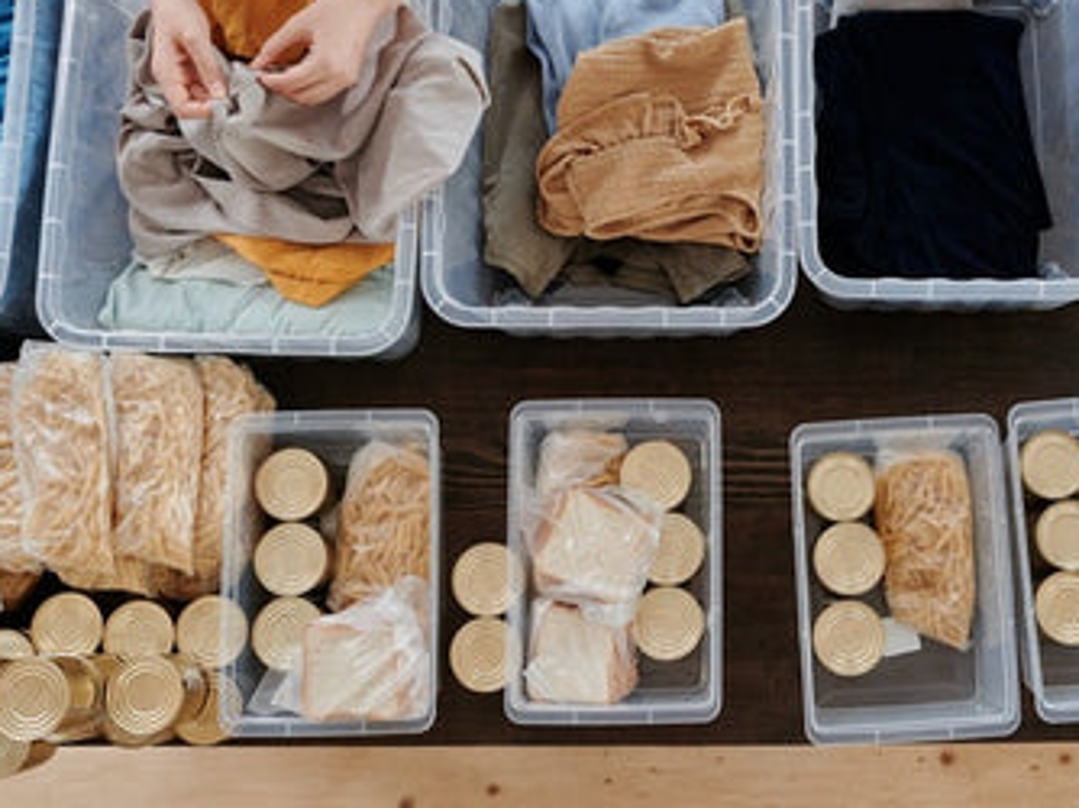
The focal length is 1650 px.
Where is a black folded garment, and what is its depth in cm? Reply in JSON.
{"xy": [925, 147], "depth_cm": 165.4}
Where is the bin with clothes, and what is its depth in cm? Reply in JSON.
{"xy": [621, 111], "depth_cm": 159.1}
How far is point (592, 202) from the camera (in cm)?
156.0
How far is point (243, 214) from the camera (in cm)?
153.0
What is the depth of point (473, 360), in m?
1.596
